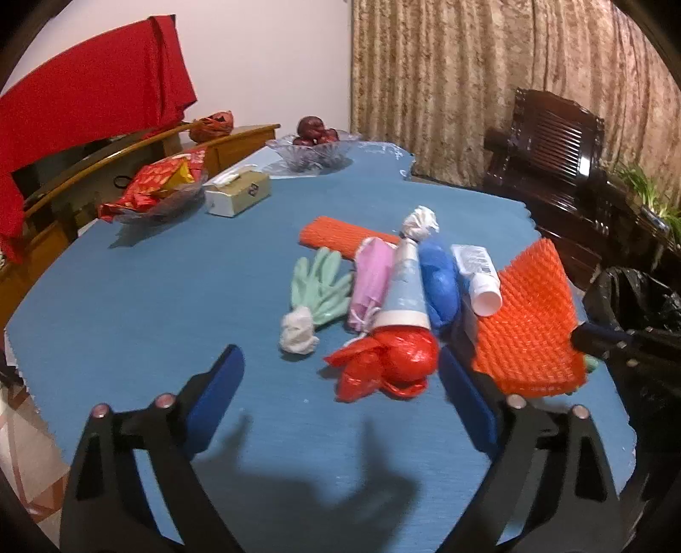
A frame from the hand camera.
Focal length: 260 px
Operator: Depth estimate for the crumpled red bag located at (387, 362), please. Reply in plain English.
Robot: 7.5 in from the camera.
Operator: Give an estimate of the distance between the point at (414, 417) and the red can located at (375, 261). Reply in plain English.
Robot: I can't answer that: there isn't a red can in the photo.
Operator: Locate a blue bag and estimate the distance from the camera (inches).
Robot: (439, 281), 8.7 in
Operator: the depth at the blue-and-white tube located at (404, 289)? Reply in plain English.
Robot: It's about 8.3 in away.
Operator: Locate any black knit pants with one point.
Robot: This photo doesn't show any black knit pants.
